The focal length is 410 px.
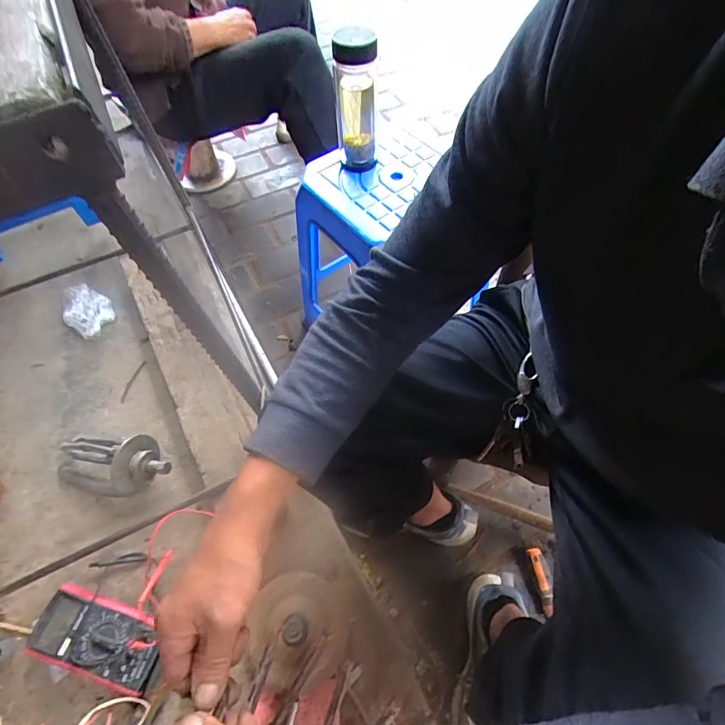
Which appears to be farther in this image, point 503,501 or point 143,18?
point 143,18

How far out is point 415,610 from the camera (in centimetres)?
77.6

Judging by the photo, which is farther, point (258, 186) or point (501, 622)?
point (258, 186)

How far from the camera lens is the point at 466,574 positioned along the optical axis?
0.798 meters

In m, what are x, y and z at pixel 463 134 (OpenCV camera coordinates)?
(0.069, -0.155, 0.278)

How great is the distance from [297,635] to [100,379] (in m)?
0.633

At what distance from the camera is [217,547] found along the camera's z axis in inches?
12.09

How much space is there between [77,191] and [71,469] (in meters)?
0.707

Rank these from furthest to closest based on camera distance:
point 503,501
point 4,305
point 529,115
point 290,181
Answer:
1. point 290,181
2. point 4,305
3. point 503,501
4. point 529,115

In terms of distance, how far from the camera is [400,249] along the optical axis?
34.9cm

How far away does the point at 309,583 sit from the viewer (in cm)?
62.6

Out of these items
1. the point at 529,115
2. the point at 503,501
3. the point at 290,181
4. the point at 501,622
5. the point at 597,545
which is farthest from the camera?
the point at 290,181

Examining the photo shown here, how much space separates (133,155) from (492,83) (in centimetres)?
145.2

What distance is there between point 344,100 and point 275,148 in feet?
3.539

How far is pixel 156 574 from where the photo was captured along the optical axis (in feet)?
2.044

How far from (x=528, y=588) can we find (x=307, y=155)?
1413mm

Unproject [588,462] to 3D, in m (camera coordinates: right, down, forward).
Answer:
(0.239, 0.105, 0.432)

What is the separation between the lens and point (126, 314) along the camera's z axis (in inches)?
37.61

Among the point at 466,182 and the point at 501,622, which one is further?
the point at 501,622

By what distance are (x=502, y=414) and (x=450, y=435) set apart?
2.95 inches

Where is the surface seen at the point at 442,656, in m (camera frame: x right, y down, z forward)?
(0.143, 0.525, 0.732)

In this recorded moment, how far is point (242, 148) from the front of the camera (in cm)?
156.8

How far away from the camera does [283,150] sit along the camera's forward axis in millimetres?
1557
